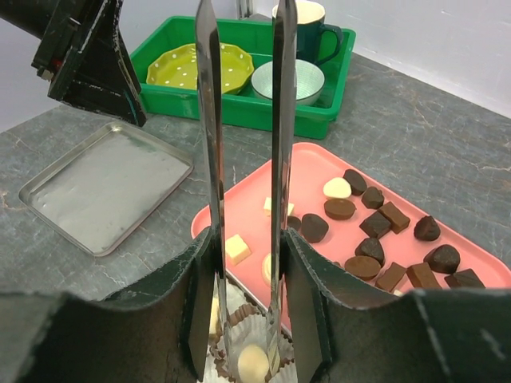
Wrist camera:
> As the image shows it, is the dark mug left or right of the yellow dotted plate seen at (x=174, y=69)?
right
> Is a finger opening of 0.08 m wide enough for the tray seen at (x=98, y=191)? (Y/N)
N
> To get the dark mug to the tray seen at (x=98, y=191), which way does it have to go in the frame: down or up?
down
